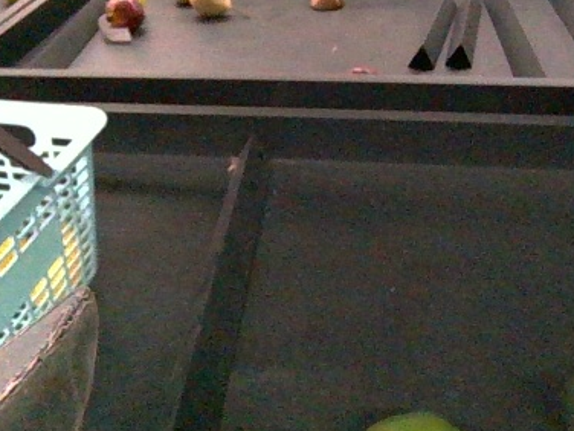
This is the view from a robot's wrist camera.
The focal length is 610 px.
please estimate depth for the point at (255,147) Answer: Approx. 81.6 cm.
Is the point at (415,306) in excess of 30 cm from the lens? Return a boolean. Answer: True
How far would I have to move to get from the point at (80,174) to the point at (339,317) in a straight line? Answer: Approx. 29.7 cm.
